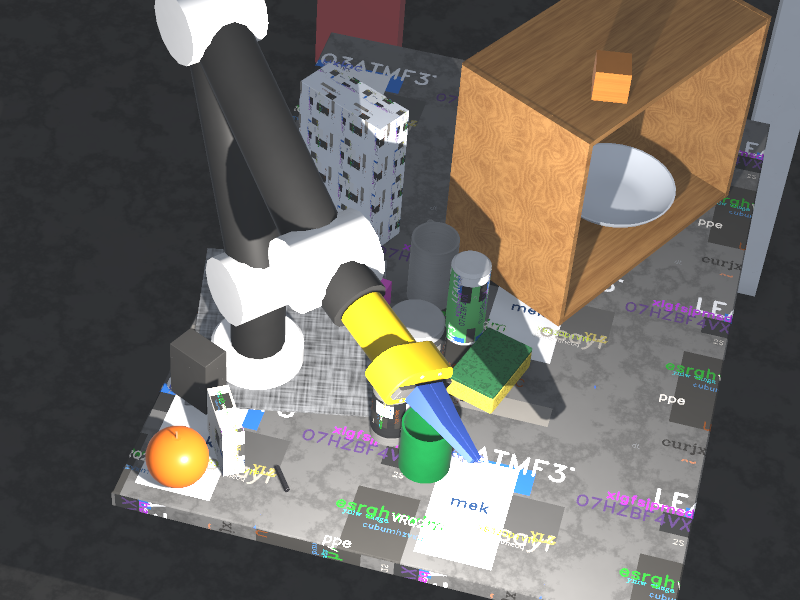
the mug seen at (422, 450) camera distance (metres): 2.40
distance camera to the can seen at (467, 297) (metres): 2.54
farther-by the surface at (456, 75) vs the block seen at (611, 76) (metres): 0.57
